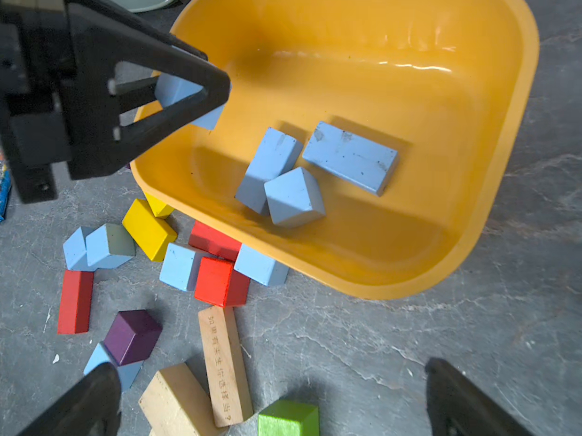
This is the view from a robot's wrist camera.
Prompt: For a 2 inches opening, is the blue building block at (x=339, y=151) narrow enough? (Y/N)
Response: Y

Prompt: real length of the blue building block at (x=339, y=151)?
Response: 2.4 inches

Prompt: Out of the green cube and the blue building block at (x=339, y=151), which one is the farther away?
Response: the blue building block

